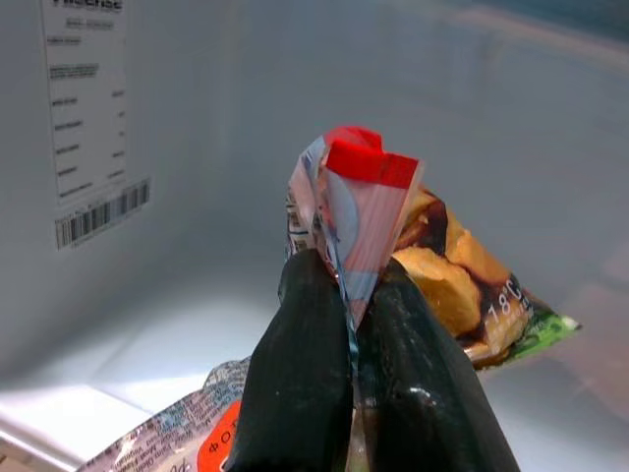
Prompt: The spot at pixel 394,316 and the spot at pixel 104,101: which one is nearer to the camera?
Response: spot at pixel 394,316

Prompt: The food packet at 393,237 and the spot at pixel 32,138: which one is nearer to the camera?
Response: food packet at 393,237

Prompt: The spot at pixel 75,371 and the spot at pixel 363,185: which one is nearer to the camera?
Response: spot at pixel 363,185

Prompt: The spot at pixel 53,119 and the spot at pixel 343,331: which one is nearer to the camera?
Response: spot at pixel 343,331

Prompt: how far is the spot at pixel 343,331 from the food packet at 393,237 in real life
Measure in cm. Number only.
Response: 2.0

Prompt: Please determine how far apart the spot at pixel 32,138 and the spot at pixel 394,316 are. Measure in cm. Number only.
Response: 16.0

